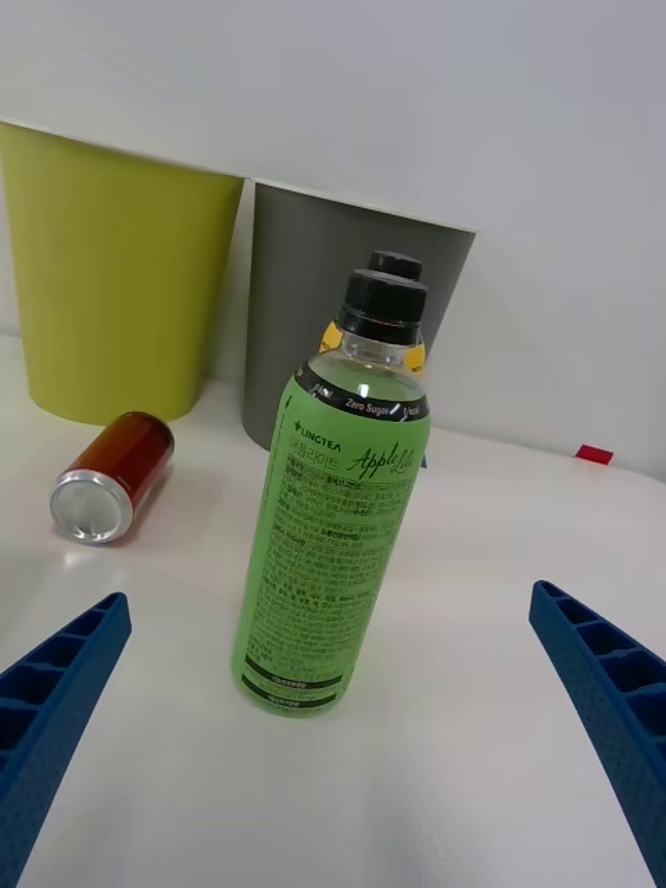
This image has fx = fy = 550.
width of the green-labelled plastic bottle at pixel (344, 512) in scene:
0.060 meters
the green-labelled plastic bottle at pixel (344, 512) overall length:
0.242 meters
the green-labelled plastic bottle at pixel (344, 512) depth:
0.209 meters
